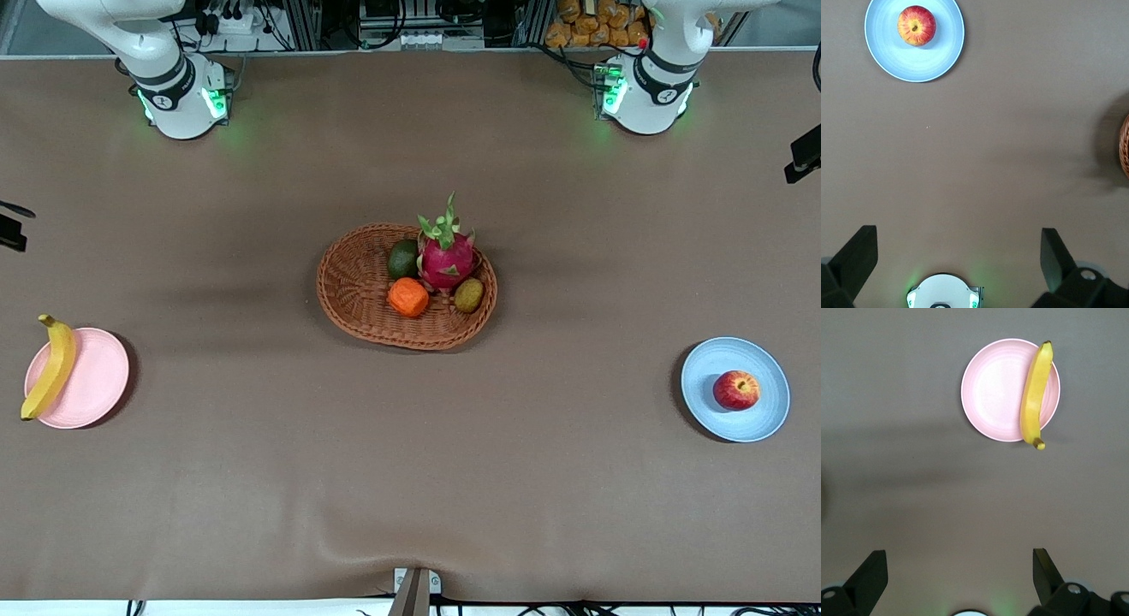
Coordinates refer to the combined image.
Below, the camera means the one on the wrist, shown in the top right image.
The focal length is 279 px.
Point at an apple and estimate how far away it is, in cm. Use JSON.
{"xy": [916, 25], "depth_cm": 50.9}
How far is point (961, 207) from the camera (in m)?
0.671
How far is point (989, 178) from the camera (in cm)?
65.6
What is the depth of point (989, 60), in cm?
59.2
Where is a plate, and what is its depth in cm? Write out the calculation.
Pixel: (946, 50)
Endpoints: (864, 29), (963, 29)
Size in pixels = 963 - 864 = 99 px
Actual size ~ 19.7 cm
Distance = focal length * actual size / size in pixels = 279 * 19.7 / 99 = 55.5 cm
